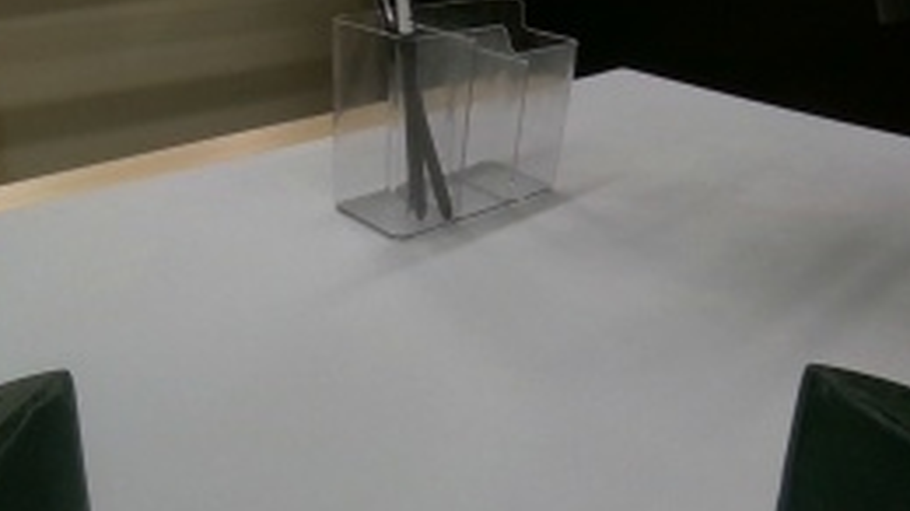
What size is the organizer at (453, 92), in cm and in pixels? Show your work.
Actual size: about 12.3 cm
Edge pixels: (455, 1), (455, 218)
Size in pixels = 218 - 1 = 217 px
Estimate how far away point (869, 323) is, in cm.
33.5
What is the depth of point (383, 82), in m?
0.36
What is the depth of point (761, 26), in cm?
105.6
